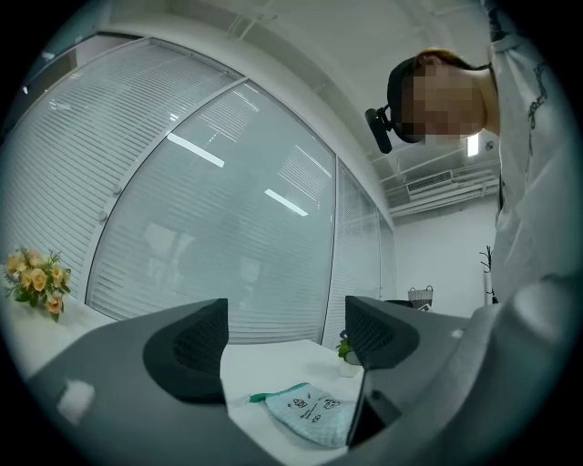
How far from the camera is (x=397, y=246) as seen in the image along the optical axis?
2.42m

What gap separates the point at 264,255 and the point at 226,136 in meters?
0.60

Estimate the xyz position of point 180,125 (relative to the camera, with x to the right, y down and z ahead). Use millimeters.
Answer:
(-481, -467, 406)

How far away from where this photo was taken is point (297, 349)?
482 millimetres

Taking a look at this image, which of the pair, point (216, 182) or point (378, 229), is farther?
point (378, 229)

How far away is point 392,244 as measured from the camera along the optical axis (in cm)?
223.5

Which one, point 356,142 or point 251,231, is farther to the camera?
point 356,142

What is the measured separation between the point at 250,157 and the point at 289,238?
1.498ft

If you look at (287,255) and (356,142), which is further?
(356,142)

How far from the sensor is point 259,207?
23.95 inches

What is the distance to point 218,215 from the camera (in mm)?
486

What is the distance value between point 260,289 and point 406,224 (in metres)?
3.28

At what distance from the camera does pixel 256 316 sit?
504 millimetres

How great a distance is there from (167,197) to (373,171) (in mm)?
3002

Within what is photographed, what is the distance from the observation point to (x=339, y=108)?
163.3 centimetres

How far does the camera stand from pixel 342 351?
31.0 centimetres

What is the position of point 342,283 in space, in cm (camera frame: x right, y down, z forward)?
(36.9, 36.8, 91.0)
